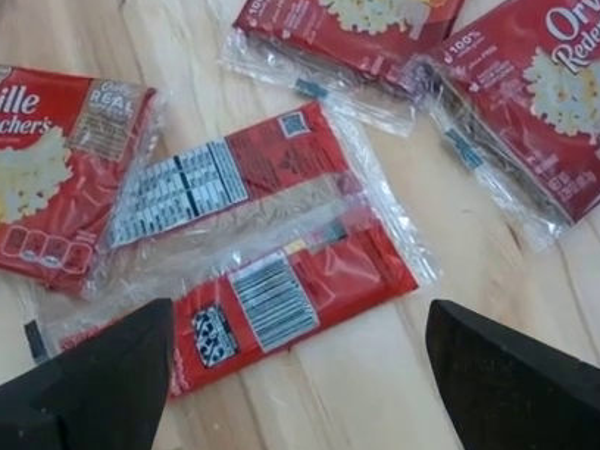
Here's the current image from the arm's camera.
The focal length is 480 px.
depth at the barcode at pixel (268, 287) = 8.5 inches
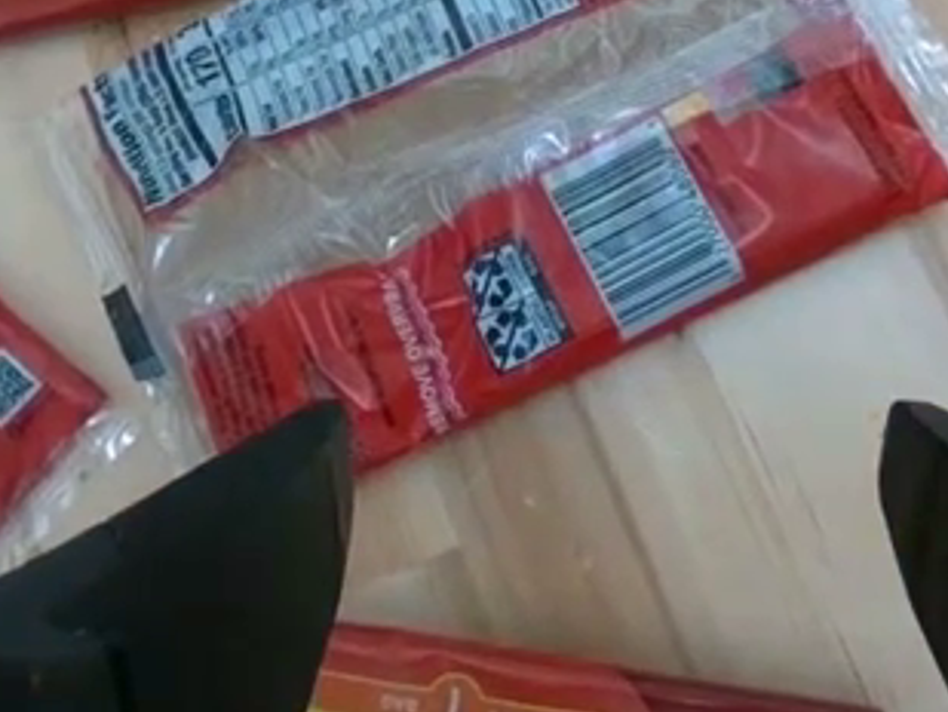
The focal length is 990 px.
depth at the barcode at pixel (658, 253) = 8.0 inches
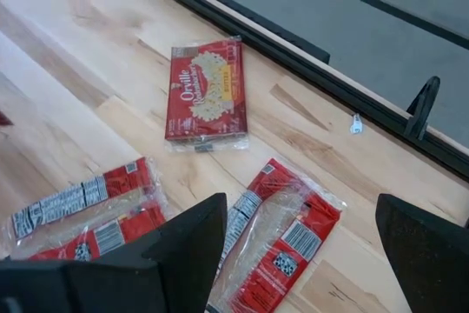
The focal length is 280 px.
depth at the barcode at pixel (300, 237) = 12.0 inches
